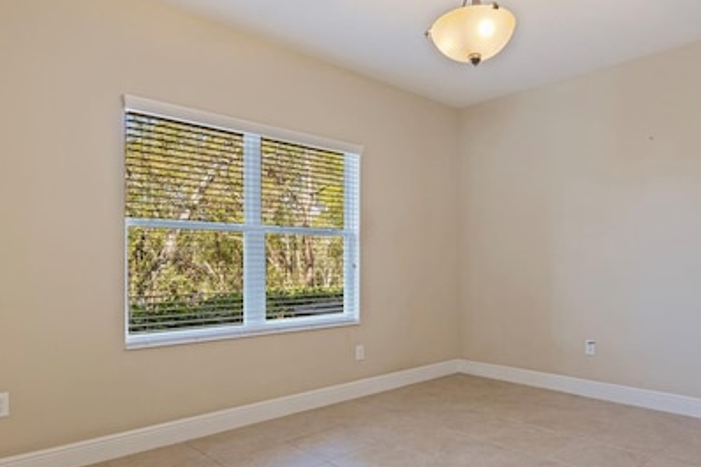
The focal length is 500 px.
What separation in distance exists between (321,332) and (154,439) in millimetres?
1339

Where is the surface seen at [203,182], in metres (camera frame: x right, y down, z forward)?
(-0.93, -0.32, 3.43)

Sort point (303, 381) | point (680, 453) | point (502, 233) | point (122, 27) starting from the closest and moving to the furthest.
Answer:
point (680, 453), point (122, 27), point (303, 381), point (502, 233)

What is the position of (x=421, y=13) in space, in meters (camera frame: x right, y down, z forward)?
(0.46, -1.36, 3.15)

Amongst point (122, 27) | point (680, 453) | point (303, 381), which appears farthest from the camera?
point (303, 381)

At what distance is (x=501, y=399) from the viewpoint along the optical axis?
388 centimetres

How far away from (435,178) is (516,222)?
0.89 metres

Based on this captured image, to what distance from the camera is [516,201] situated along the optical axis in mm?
4517

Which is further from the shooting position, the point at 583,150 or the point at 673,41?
the point at 583,150

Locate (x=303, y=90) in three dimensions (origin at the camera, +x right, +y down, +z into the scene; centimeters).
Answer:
(-33, -106, 391)

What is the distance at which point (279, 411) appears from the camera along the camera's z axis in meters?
3.61

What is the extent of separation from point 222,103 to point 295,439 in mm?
2232

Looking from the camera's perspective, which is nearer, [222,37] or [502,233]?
[222,37]

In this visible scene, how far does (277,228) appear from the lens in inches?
148

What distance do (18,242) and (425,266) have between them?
3070 millimetres

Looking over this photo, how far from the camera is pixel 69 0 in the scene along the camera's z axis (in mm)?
3002

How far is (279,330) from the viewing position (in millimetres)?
3696

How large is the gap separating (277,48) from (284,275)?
1.65 meters

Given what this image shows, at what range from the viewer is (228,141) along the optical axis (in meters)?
3.56

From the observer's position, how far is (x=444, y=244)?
4.88 m

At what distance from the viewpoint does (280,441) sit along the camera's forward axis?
311 centimetres

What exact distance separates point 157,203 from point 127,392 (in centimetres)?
113
